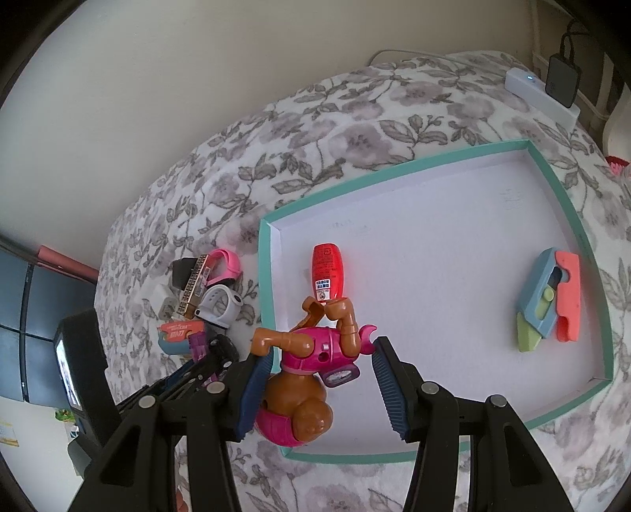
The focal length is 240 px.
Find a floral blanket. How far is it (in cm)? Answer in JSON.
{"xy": [355, 130], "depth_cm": 25.1}
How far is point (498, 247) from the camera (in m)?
0.16
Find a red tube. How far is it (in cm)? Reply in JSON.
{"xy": [326, 272], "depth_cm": 19.9}
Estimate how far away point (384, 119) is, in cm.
24.3
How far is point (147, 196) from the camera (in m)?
0.51
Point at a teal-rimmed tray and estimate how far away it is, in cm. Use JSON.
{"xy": [394, 169], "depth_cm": 19.1}
